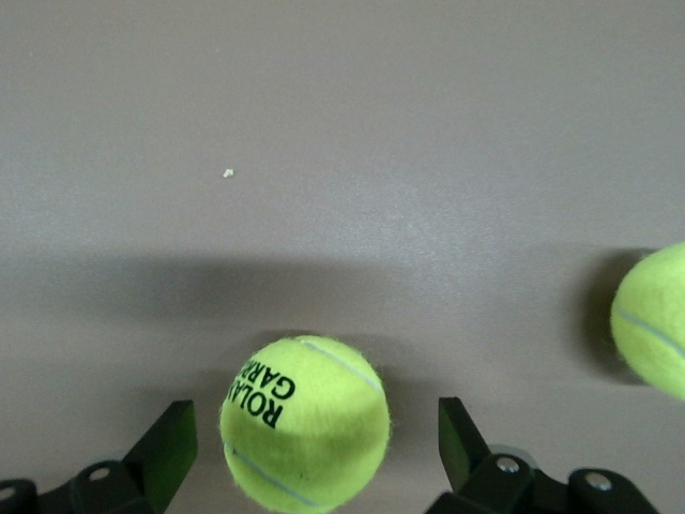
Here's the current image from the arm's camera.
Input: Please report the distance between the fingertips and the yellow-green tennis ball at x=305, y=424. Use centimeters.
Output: 2.4cm.
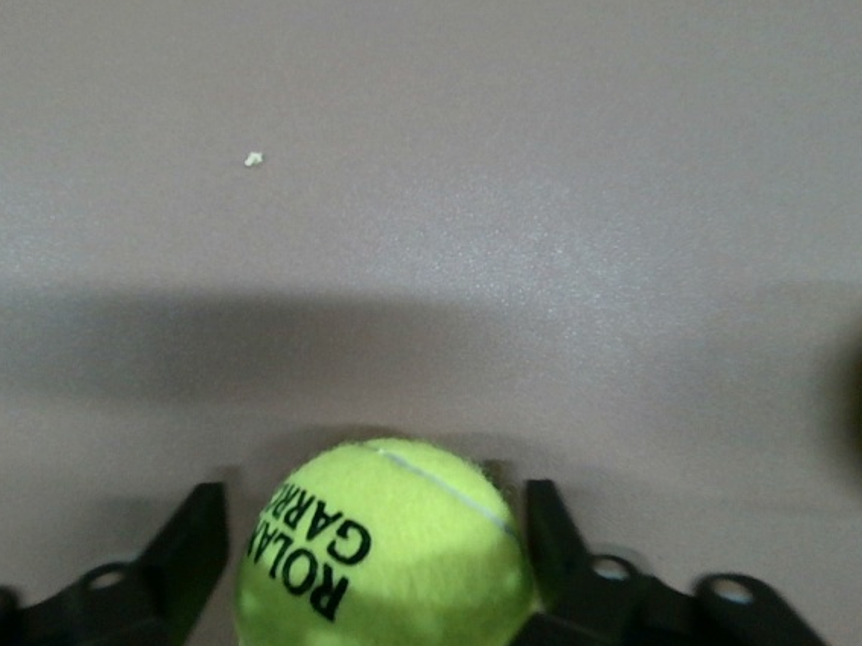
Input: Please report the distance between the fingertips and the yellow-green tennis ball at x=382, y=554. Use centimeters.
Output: 5.6cm.
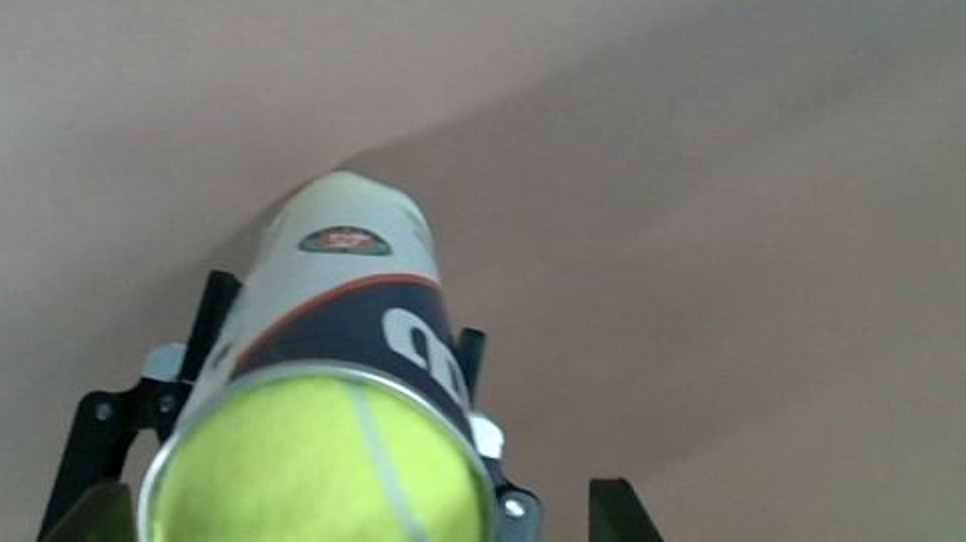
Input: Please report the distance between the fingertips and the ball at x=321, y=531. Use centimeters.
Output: 1.8cm.
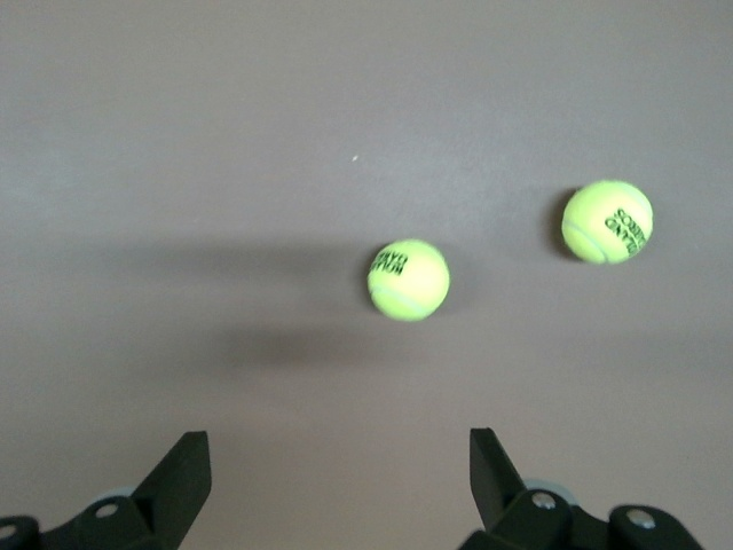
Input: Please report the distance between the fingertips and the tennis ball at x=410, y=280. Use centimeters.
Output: 19.9cm.
